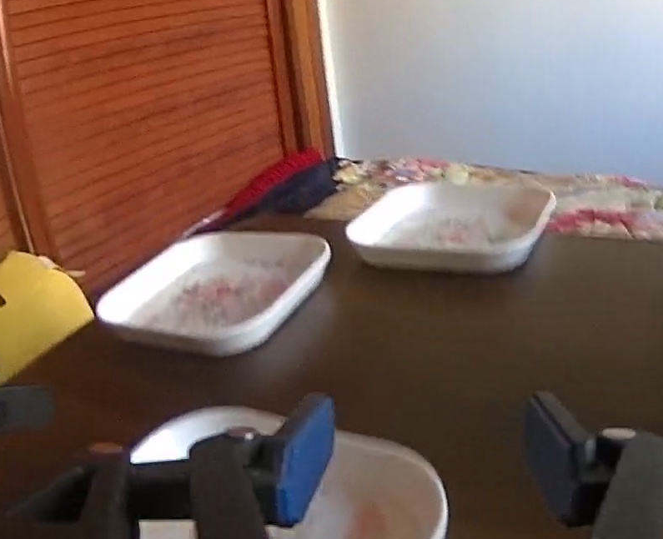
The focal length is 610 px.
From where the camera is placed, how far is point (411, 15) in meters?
2.133

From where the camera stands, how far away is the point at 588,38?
1.842 meters

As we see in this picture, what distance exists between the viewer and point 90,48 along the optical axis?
3.020 feet

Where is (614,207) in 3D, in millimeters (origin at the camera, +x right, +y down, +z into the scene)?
(578, -129, 1171)

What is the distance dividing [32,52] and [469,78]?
165.0 cm

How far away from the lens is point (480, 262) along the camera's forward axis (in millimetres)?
385

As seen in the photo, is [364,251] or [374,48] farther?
[374,48]

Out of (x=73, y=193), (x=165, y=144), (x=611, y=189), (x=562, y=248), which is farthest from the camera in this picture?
(x=611, y=189)

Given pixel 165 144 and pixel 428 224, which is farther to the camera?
pixel 165 144

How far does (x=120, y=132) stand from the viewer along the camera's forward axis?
3.306 ft

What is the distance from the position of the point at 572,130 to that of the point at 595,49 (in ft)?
0.992

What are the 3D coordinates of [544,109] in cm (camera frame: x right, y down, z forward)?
(73.6, -56.4, 201.8)

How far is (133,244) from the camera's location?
1.062 metres

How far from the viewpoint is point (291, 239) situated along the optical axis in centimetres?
47.2

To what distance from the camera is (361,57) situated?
230.5 centimetres

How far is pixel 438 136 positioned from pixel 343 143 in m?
0.422

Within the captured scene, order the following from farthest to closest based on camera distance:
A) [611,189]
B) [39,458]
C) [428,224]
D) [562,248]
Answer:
[611,189] > [428,224] > [562,248] > [39,458]

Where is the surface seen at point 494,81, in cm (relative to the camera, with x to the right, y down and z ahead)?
(56.7, -67.5, 207.5)

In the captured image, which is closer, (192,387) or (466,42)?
(192,387)

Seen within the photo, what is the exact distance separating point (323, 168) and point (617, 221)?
67.4 cm

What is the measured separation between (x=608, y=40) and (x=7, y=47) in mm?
1790

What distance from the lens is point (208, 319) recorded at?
1.306 feet

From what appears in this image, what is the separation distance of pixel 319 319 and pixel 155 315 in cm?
12.4
